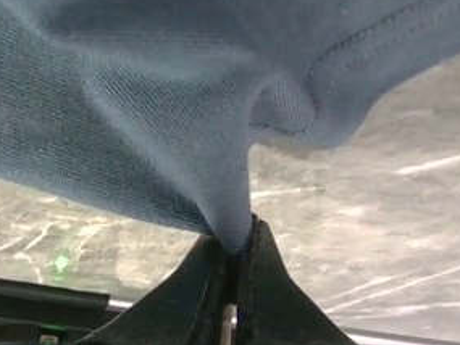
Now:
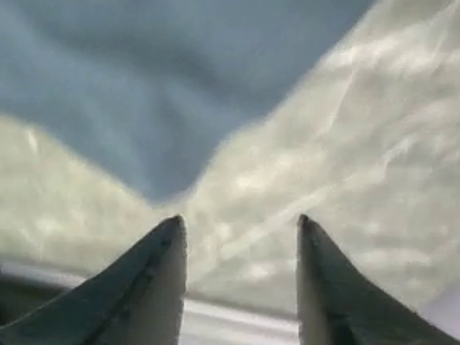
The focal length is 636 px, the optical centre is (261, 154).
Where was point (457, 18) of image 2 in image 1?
out of view
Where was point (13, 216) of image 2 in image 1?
[136, 271]
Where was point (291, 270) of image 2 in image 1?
[445, 309]
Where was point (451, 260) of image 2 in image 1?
out of view
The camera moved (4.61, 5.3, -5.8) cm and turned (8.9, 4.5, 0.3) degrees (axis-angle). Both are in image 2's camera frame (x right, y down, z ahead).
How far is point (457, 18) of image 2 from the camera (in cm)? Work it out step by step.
Same point in image 1: out of view, so can't triangulate
Depth ≈ 21.3 cm
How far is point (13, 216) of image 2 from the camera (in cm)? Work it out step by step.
Same point in image 1: (136, 271)
Lens distortion: small
With the camera's turn undone = (136, 271) rotated by (-8.9, -4.5, -0.3) degrees = (77, 381)
Shift in y = 381 - 216 = 165 px
Pixels from centre = 381 - 154 = 227 px
Depth = (focal length × move down - pixels from centre × move ahead) / shift = (636 × 5.3 - 227 × (-5.8)) / 165 = (3370.8 - (-1316.6)) / 165 = 4687.4 / 165 = 28.4 cm
